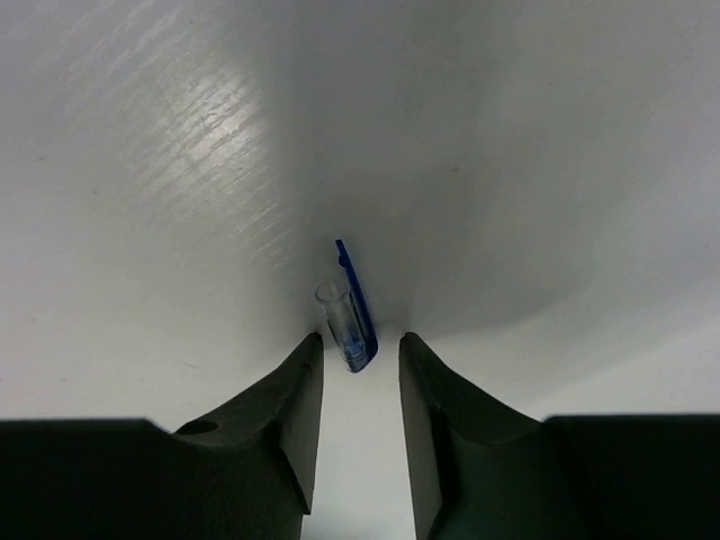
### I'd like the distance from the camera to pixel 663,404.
Approx. 0.188 m.

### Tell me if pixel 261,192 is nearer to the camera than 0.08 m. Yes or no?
No.

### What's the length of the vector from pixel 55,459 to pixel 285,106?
Approx. 0.088 m.

